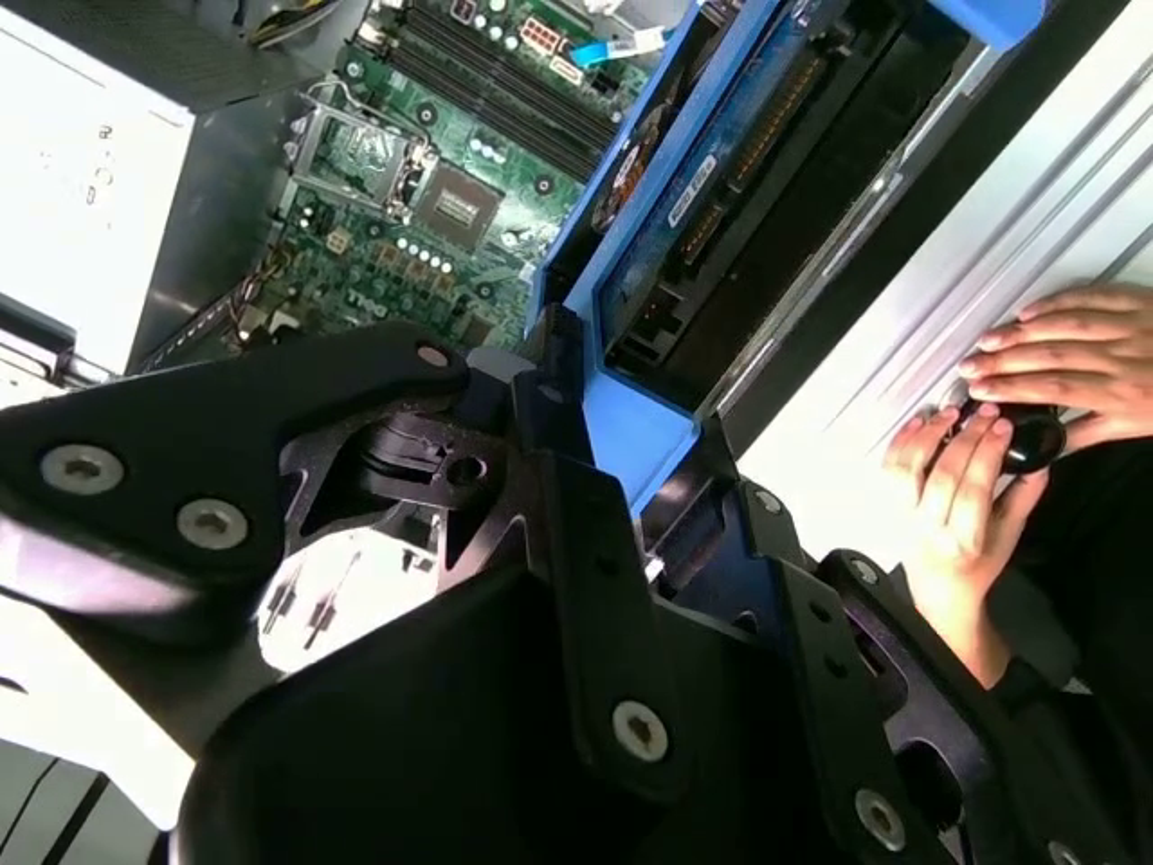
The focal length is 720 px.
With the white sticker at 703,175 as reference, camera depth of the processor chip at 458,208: farther.
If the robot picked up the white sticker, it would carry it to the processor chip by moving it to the left in the frame.
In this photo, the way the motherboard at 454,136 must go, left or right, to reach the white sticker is right.
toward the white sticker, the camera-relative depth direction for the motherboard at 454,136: closer
